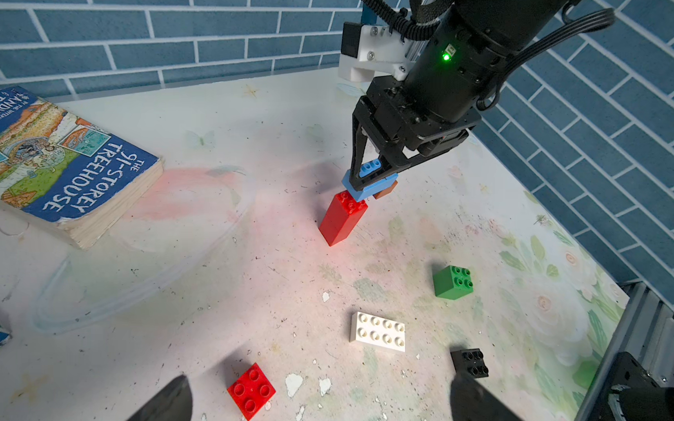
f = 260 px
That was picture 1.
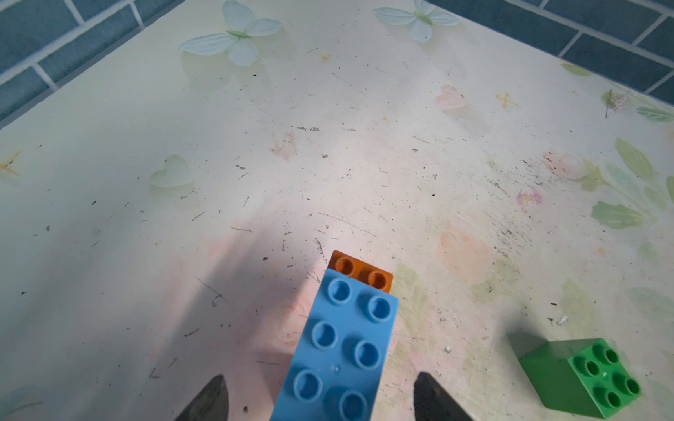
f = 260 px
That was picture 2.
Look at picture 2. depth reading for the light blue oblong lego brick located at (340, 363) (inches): 3.4
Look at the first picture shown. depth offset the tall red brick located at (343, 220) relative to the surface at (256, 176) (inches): -2.4
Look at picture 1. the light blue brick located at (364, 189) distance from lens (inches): 10.9
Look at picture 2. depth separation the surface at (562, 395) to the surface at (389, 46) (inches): 6.4
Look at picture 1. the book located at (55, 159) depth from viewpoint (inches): 10.9
